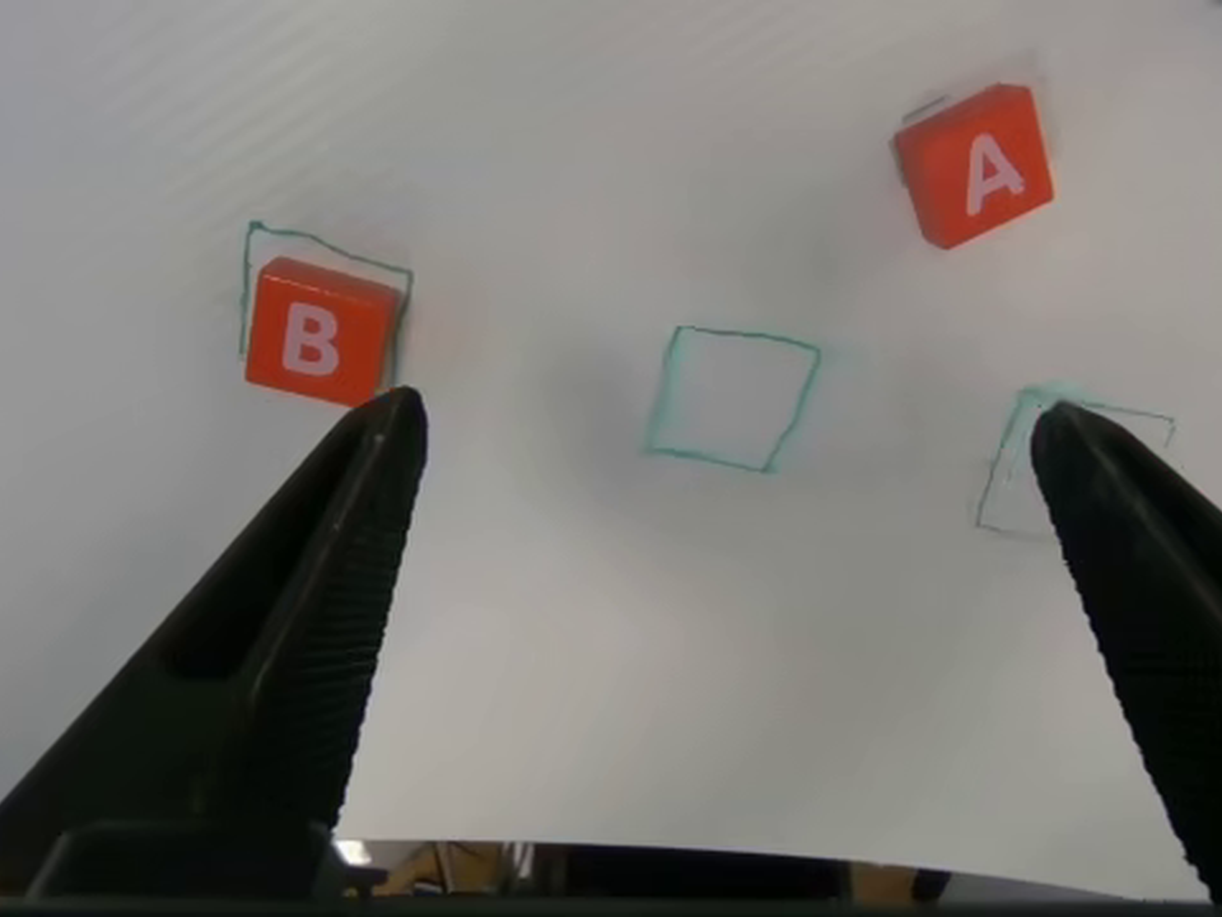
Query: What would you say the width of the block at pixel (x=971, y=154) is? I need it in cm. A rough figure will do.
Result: ~3 cm
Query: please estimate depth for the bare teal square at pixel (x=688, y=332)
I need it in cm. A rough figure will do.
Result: ~23 cm
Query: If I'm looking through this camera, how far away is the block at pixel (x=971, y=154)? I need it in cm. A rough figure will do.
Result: ~20 cm
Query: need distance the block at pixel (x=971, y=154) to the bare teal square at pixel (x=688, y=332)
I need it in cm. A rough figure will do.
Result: ~8 cm
